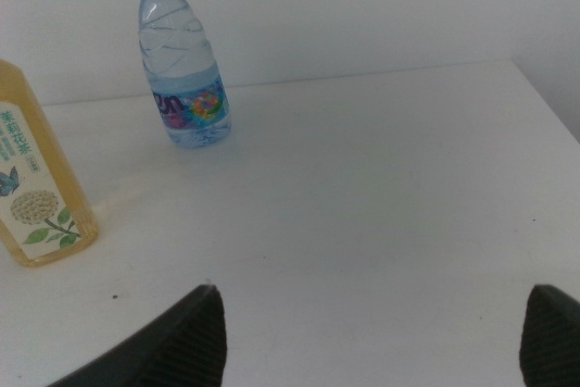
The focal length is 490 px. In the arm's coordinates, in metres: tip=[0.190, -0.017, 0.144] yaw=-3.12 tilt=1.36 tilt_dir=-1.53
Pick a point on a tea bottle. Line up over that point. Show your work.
Tea bottle: at (32, 182)
Where the gripper would land: below the picture
Gap right in the picture ≈ -0.228 m
Gap up in the picture ≈ 0.204 m
Picture right, in the arm's axes = (cos(yaw), sin(yaw)) = (cos(-3.12), sin(-3.12)) = (-1.000, -0.022)
Picture up, in the arm's axes = (-sin(yaw), cos(yaw)) = (0.022, -1.000)
Move = gap right × picture right + gap up × picture up = -0.228 × (-1.000, -0.022) + 0.204 × (0.022, -1.000) = (0.232, -0.199) m
Target = tip + move = (0.190, -0.017) + (0.232, -0.199) = (0.422, -0.216) m
Length of the move = √(0.232² + (-0.199)²) = 0.306 m
Lined up to begin with (within 0.02 m)? 0.306 ≥ 0.02, so no
